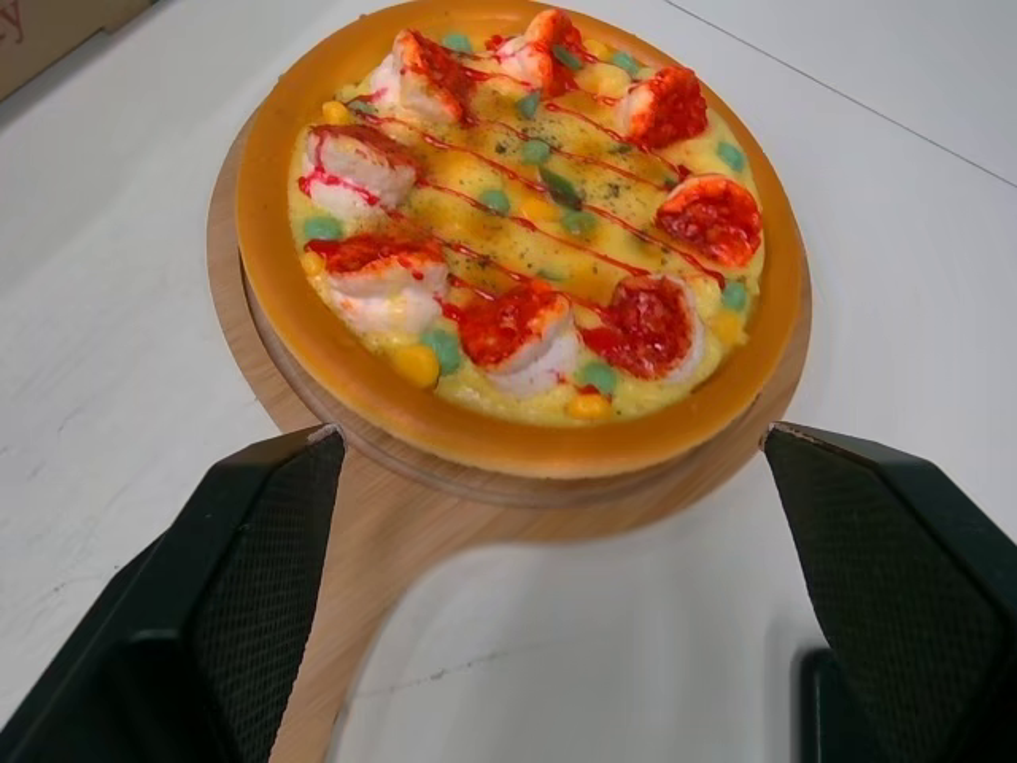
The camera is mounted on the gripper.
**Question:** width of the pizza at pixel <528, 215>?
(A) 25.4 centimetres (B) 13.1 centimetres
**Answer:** B

